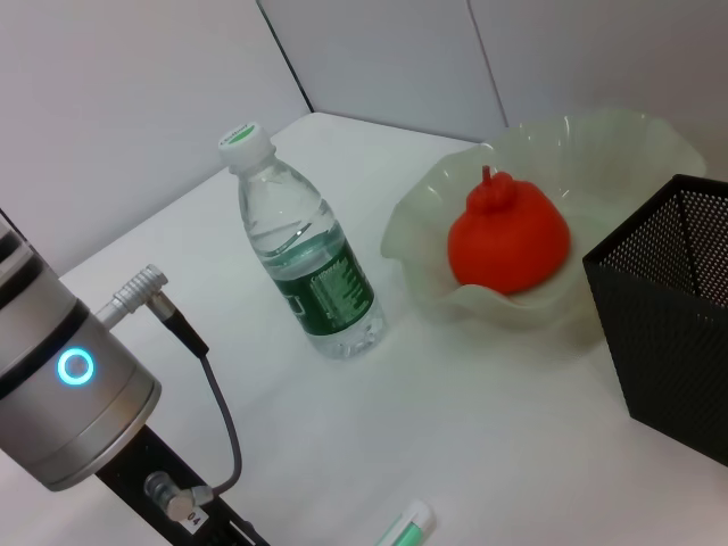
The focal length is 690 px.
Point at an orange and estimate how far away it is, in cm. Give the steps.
Position in the image: (509, 236)
Edge pixels: (462, 214), (559, 267)
Size in the image = sqrt((559 - 462)^2 + (267 - 214)^2) = 111 px
Actual size: about 7.5 cm
Depth = focal length * actual size / size in the image = 690 * 7.5 / 111 = 46.6 cm
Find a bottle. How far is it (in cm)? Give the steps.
Position in the image: (302, 256)
Edge pixels: (234, 130), (363, 352)
Size in the image = sqrt((363 - 234)^2 + (352 - 130)^2) = 257 px
Actual size: about 17.8 cm
Depth = focal length * actual size / size in the image = 690 * 17.8 / 257 = 47.8 cm
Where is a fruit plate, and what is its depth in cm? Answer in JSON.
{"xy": [614, 130], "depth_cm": 50.0}
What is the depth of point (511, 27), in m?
0.551
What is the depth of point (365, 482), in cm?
40.3
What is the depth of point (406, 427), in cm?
42.4
